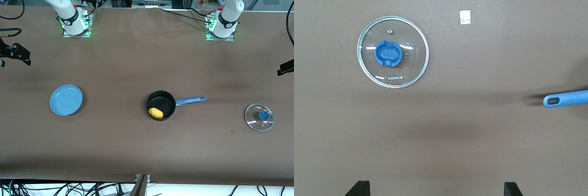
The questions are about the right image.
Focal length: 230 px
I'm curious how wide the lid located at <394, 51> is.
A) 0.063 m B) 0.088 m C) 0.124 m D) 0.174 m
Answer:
D
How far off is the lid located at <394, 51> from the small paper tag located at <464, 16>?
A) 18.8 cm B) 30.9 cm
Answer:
A
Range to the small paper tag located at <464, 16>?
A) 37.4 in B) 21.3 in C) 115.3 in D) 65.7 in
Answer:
B
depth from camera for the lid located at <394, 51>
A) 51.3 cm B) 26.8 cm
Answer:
A
